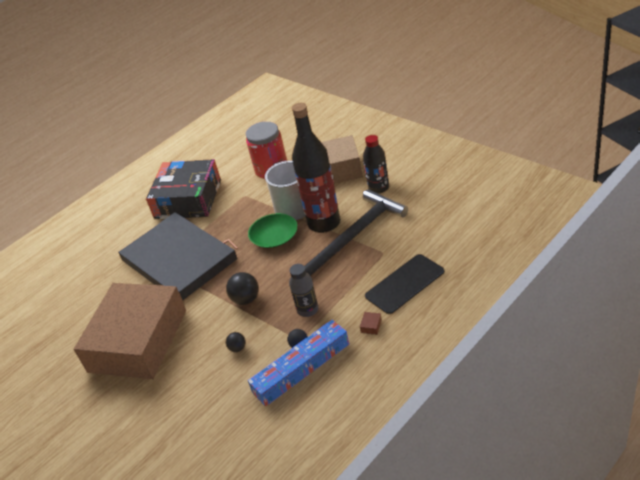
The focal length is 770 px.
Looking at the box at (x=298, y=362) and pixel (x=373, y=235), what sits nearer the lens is the box at (x=298, y=362).
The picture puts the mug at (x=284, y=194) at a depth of 1.68 metres.
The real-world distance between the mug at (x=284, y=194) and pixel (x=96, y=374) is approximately 0.54 metres.
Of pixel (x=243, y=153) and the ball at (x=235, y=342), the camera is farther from pixel (x=243, y=153).
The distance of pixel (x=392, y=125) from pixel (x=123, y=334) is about 0.88 metres.
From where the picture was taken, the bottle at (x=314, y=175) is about 1.57 metres away.
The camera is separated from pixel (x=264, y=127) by 1.81 metres.
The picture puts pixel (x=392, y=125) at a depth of 1.94 metres.
